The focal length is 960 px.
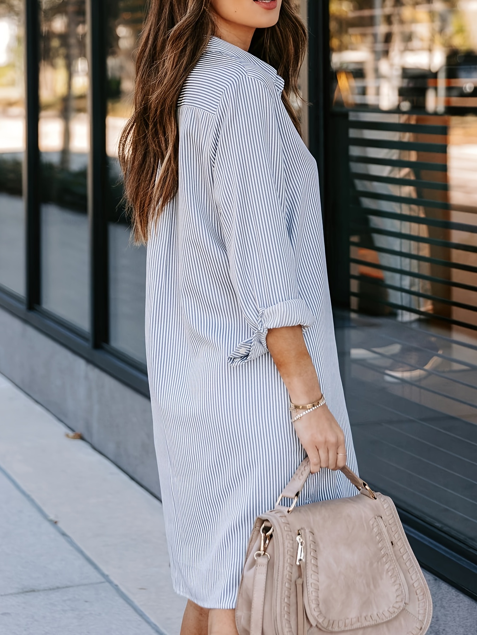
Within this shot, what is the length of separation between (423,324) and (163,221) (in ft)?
4.34

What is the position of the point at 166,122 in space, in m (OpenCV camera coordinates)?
(-0.15, -0.41, 2.00)

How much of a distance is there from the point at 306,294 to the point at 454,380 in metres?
1.19

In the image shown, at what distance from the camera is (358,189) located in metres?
3.38

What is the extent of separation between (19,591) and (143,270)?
6.01ft

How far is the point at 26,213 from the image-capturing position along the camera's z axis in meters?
6.47

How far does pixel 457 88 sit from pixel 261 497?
1439 millimetres

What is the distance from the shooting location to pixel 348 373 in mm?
3535

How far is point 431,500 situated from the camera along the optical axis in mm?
3189

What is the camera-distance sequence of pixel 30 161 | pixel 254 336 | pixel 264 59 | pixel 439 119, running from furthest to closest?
1. pixel 30 161
2. pixel 439 119
3. pixel 264 59
4. pixel 254 336

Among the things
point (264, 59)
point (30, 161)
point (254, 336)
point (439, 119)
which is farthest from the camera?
point (30, 161)

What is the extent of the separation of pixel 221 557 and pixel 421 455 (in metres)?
1.36

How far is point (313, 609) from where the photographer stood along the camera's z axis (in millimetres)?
1827

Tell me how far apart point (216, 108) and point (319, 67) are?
62.9 inches

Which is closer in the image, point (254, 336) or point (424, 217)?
point (254, 336)

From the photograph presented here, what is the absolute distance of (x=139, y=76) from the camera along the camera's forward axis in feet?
6.92

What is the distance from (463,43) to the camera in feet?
8.87

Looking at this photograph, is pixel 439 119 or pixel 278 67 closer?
pixel 278 67

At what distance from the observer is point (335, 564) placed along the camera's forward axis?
1.87 meters

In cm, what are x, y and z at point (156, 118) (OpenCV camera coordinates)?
(-17, -42, 202)

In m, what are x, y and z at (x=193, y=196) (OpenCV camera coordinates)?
(-0.09, -0.25, 1.94)

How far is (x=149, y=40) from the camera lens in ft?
6.90
